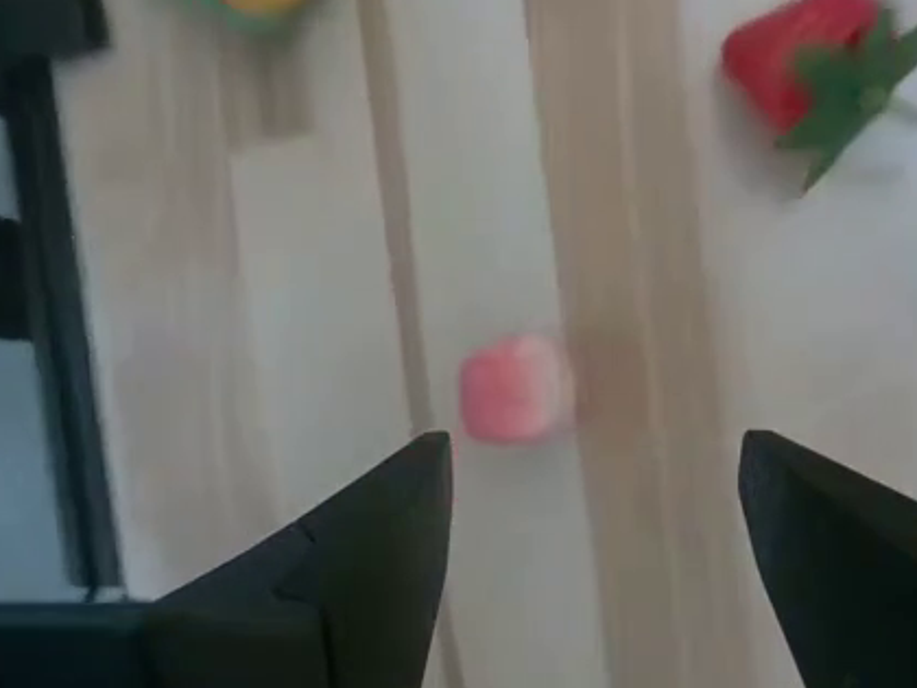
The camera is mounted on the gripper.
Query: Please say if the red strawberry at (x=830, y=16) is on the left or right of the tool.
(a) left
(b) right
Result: b
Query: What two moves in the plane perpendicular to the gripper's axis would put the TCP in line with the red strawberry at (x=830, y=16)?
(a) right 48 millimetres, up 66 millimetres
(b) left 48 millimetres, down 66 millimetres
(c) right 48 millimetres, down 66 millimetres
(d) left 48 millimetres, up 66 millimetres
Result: a
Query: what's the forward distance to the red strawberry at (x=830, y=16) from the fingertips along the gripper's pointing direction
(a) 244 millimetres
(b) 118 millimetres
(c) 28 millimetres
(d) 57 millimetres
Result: d
